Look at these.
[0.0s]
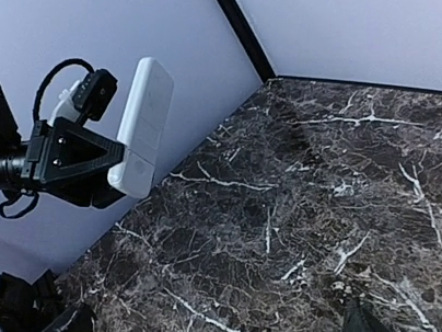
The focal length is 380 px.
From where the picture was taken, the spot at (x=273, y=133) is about 73 cm away.
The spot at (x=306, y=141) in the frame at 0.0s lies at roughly 66 cm from the camera.
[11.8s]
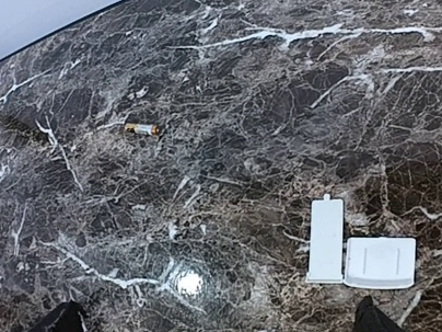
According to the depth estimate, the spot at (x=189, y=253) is 31 cm from the camera.
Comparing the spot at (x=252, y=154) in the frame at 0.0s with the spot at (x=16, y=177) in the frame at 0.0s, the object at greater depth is the spot at (x=252, y=154) in the frame at 0.0s.
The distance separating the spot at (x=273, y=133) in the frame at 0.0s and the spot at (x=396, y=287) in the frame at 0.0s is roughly 42 cm.
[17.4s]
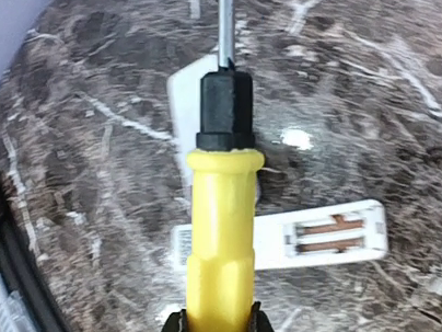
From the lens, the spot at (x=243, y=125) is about 8 cm away.
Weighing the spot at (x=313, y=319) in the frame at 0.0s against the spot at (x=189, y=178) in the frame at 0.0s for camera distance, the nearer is the spot at (x=313, y=319) in the frame at 0.0s.
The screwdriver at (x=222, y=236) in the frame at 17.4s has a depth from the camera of 8 cm.
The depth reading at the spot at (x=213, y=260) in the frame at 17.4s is 8 cm.
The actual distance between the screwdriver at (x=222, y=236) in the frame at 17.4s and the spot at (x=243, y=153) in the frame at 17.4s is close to 2 cm.
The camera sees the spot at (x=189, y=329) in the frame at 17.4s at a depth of 9 cm.
